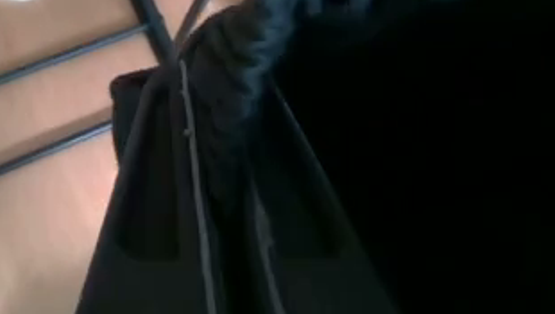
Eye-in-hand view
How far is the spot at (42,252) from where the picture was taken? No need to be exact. Maybe 42 inches.
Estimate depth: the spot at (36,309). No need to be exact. That's 41 inches.
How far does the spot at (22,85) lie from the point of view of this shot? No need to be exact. 44 inches, roughly.
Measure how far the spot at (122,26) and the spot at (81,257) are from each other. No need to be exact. roughly 19 inches
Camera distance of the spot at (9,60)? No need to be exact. The camera is 44 inches from the spot at (9,60).
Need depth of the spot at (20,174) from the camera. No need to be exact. It's about 42 inches away.
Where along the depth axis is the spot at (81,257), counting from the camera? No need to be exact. About 43 inches from the camera.
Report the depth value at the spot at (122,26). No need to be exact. I'd say 48 inches.
